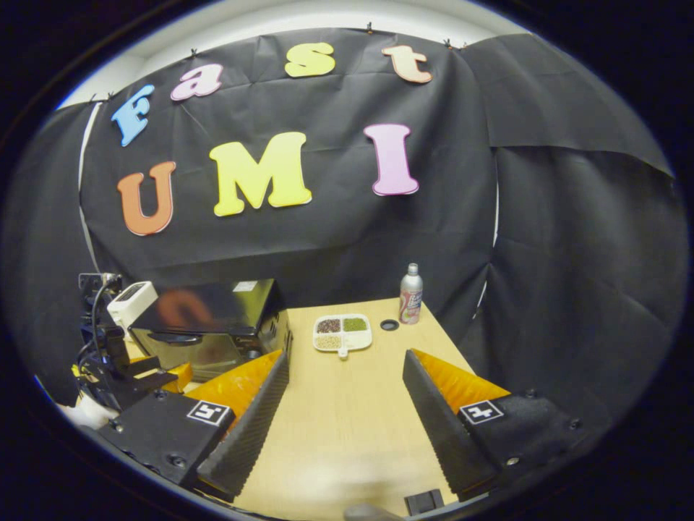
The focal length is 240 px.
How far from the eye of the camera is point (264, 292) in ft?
1.576

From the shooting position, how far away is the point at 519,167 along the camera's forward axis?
0.625 meters

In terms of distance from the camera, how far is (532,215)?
624 mm

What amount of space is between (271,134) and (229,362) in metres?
0.785

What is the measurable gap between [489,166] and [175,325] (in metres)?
1.182

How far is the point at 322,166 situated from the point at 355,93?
0.373 meters

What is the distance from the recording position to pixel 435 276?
896 millimetres

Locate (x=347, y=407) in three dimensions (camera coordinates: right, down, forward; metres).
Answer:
(0.003, 0.333, 0.380)

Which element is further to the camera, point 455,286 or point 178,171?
point 455,286

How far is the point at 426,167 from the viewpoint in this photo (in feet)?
2.498

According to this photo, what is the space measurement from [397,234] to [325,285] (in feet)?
1.113

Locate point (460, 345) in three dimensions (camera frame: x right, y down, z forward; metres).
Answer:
(0.603, 0.506, 1.051)

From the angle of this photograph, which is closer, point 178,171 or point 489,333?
point 178,171

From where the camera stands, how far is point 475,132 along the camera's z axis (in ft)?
2.335

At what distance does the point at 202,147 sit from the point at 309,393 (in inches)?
35.81

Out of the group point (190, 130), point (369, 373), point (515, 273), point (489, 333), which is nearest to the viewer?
point (369, 373)

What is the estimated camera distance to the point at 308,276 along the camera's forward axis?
828mm

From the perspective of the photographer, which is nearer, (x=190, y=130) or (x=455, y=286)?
(x=190, y=130)

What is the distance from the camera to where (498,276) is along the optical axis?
0.849 meters

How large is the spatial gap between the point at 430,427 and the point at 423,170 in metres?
0.862

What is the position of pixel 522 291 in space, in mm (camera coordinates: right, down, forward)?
(686, 134, 708)

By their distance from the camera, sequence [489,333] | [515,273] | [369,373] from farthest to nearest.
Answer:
[489,333], [515,273], [369,373]

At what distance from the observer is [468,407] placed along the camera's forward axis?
64 mm
